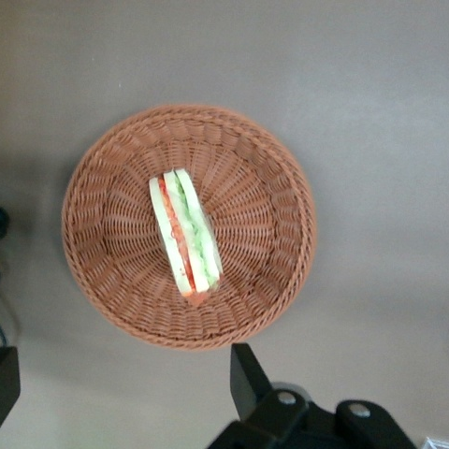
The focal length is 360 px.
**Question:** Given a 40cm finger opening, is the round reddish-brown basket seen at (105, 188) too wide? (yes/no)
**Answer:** No

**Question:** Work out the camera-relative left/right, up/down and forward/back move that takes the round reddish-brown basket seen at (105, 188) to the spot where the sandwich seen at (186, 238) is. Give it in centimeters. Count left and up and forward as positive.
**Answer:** -9.9, -6.1, -7.5

